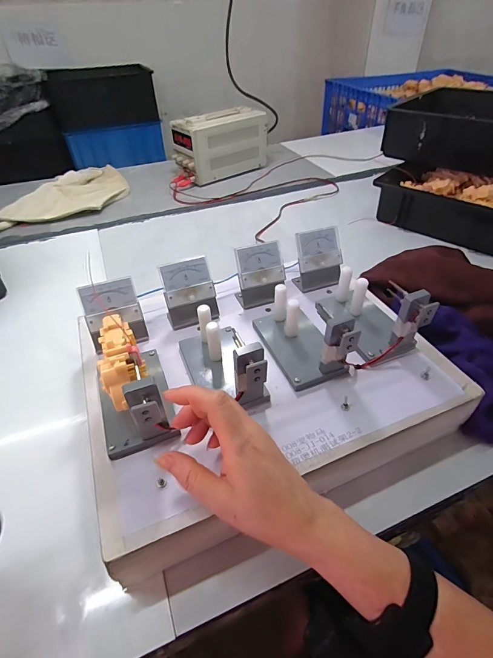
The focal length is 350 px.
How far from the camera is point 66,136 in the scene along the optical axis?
1.737 metres

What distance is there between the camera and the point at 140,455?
32.9 centimetres

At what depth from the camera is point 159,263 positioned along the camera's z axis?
0.725 metres

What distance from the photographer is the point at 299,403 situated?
373mm

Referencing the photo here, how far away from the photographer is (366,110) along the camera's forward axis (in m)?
1.620

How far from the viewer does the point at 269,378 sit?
15.71 inches

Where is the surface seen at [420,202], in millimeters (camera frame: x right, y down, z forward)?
(365, -265, 733)

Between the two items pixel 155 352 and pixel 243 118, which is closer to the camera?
pixel 155 352

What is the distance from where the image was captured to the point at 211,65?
1896 millimetres

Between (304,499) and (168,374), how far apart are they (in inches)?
8.33

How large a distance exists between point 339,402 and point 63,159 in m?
1.990

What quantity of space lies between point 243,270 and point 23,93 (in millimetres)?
1789

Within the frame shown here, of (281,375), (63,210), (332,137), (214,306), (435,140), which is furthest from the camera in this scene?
(332,137)

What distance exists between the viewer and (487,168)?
0.801 meters

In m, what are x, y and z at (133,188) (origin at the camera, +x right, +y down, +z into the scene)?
(-0.323, -0.403, 1.000)

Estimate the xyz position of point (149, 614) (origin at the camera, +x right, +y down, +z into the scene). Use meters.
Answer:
(-0.082, 0.244, 0.298)

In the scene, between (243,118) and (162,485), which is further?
(243,118)

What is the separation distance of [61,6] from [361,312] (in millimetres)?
2221

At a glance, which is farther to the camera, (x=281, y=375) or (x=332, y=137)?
(x=332, y=137)

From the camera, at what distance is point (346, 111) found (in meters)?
1.750

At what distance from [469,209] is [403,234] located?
0.456 feet

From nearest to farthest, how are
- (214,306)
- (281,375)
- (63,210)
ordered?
(281,375)
(214,306)
(63,210)
